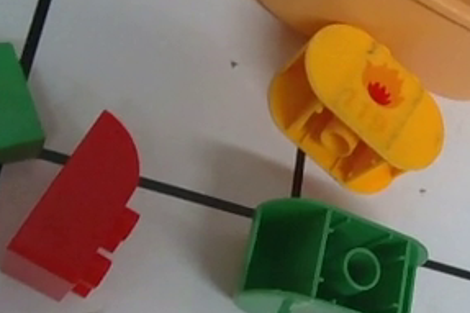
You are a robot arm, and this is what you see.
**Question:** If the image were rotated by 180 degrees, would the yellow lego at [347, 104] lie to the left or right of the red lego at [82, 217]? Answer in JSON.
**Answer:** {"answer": "left"}

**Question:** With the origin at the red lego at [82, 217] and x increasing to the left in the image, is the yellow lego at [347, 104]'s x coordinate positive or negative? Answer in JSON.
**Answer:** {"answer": "negative"}

